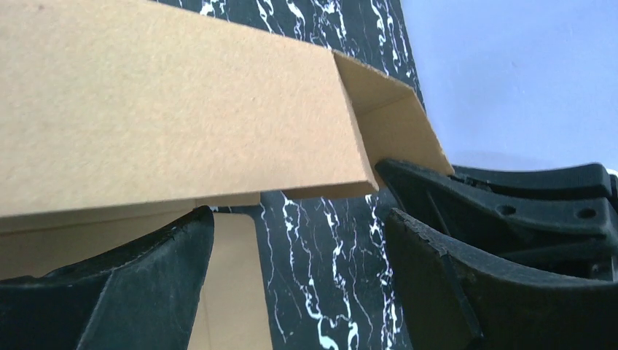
- Is the tool tip left of the paper box located at (x=174, y=111)? Answer yes or no.
- No.
